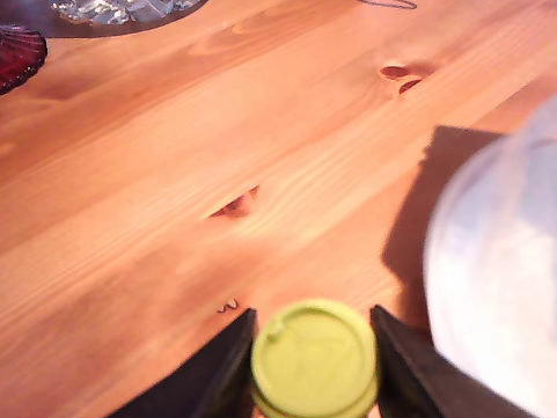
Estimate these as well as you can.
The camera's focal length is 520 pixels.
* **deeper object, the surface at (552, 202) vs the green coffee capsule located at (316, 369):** the surface at (552, 202)
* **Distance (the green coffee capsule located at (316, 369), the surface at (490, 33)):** 321 mm
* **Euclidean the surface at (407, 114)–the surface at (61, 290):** 204 mm
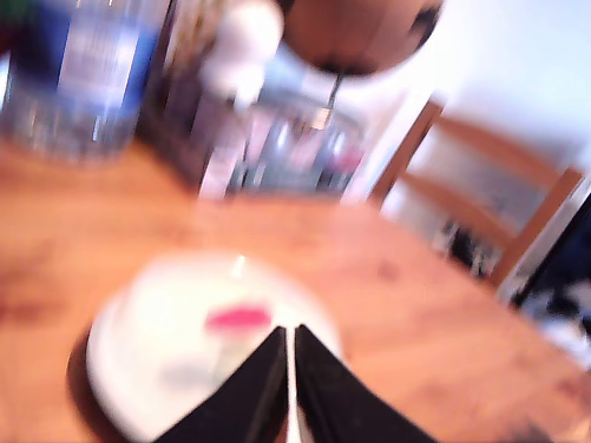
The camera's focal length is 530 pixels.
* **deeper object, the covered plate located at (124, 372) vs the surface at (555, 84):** the surface at (555, 84)
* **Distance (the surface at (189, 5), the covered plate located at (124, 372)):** 478 mm
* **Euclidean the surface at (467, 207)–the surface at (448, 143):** 142 mm
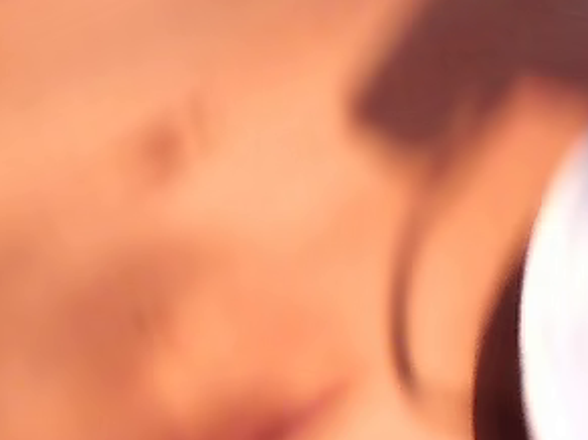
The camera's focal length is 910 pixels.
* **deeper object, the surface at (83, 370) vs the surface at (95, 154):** the surface at (95, 154)
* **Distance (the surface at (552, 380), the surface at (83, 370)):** 100 mm
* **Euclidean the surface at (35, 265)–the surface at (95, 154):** 38 mm
